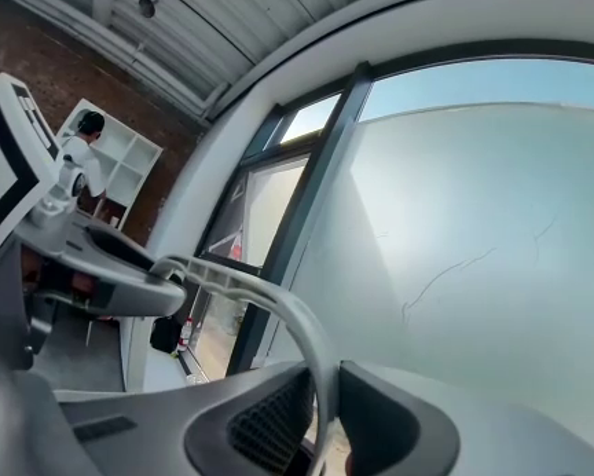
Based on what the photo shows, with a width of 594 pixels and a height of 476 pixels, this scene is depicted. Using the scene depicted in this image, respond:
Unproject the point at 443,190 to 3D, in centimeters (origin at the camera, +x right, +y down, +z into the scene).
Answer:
(45.8, -16.4, 55.9)

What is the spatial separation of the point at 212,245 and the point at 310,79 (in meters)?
1.418

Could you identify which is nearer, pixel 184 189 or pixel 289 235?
pixel 289 235

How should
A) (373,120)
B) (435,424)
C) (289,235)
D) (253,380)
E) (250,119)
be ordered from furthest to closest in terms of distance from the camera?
1. (250,119)
2. (373,120)
3. (289,235)
4. (253,380)
5. (435,424)

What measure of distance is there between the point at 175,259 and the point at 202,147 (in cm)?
204.5

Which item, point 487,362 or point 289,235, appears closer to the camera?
point 487,362

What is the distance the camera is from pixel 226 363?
3.164 feet

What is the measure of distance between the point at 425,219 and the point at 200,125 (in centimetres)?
273.2

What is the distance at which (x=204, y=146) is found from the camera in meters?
1.812

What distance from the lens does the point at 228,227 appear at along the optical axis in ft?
5.003

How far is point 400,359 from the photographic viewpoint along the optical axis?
44.4 centimetres

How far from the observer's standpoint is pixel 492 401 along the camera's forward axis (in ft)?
0.824

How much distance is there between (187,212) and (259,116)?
993 millimetres

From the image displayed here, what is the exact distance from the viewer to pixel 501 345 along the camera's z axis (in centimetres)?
29.5

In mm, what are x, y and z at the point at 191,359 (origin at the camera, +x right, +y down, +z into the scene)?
(-677, 728, 1119)

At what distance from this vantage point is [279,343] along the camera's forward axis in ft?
2.449

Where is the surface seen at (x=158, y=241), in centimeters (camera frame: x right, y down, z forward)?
(-99.0, 0.7, 139.2)

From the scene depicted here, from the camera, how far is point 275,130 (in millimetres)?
1765

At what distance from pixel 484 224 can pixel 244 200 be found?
4.854 ft

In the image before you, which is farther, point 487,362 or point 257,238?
point 257,238

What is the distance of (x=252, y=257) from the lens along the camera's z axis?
1221 millimetres

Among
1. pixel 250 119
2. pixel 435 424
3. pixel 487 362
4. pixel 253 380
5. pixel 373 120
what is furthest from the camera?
pixel 250 119

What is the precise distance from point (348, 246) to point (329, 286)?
6.25 inches
